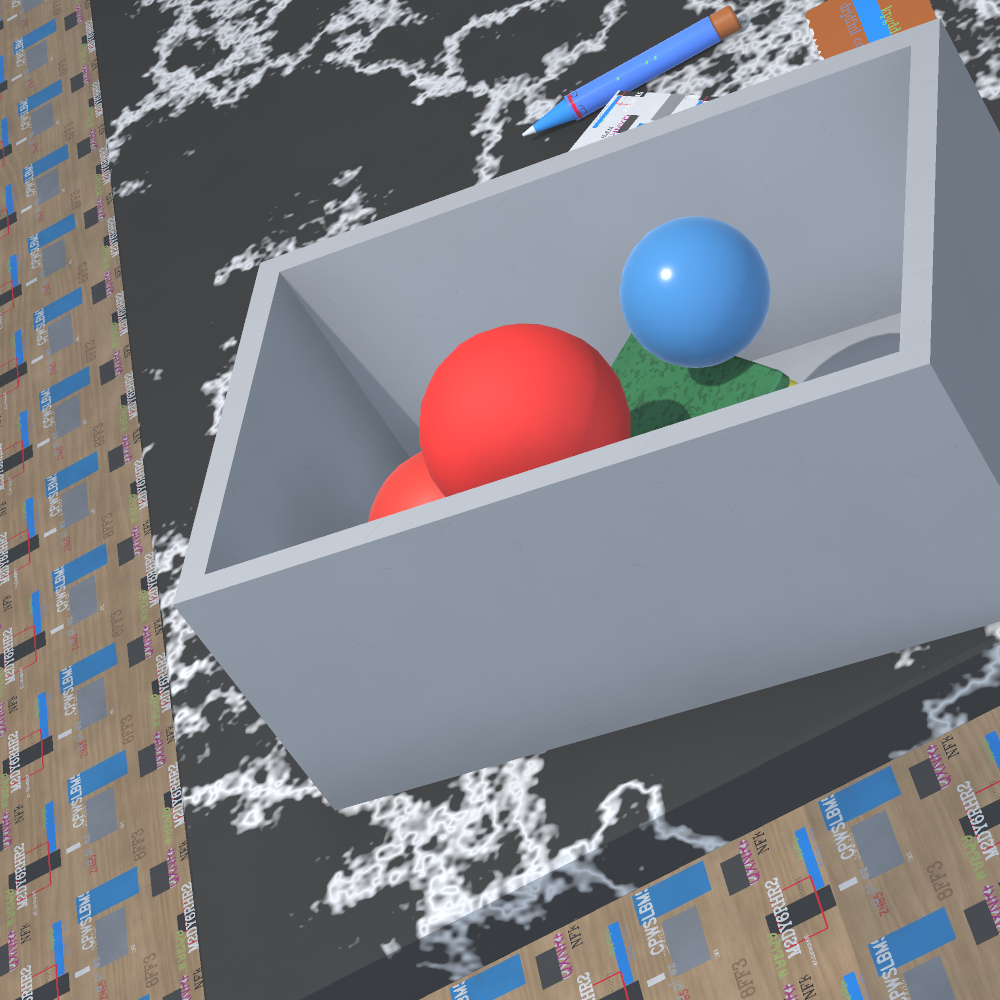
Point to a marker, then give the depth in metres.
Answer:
(641, 68), 1.593 metres

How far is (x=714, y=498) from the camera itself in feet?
3.933

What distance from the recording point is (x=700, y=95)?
157.1 cm

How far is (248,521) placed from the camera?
131.1 centimetres

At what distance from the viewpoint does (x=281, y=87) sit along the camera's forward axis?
177.4 cm

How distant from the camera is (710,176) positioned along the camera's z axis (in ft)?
4.398

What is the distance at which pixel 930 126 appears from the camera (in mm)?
1245

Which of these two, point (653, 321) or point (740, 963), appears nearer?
point (653, 321)

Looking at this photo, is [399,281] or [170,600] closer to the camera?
[399,281]

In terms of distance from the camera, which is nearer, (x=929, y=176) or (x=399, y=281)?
(x=929, y=176)

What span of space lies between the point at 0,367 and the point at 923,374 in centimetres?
264.1

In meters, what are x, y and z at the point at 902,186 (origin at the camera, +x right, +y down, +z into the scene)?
(0.156, -0.121, 1.334)

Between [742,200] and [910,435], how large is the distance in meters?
0.206

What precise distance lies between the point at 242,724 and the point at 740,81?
1.274 ft

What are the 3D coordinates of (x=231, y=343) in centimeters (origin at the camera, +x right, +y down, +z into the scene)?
(-12.6, -7.3, 161.8)

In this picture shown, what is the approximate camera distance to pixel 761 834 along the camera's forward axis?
2611 millimetres

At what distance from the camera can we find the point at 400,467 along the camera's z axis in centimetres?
133.8

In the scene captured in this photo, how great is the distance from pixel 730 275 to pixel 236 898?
0.305 m
